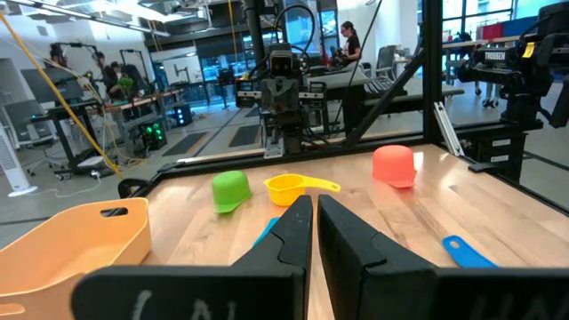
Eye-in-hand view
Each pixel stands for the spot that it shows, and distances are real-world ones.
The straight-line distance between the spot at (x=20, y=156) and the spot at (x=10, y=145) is 64.3 centimetres.
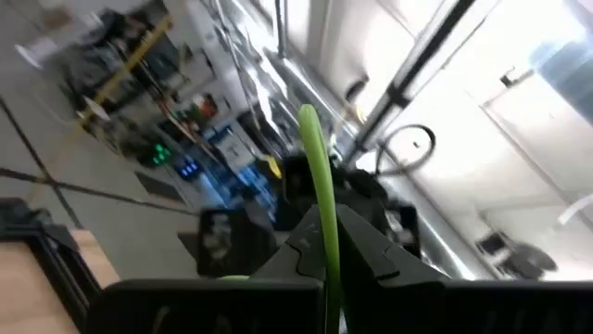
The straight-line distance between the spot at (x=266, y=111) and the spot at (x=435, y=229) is 343.7 centimetres.
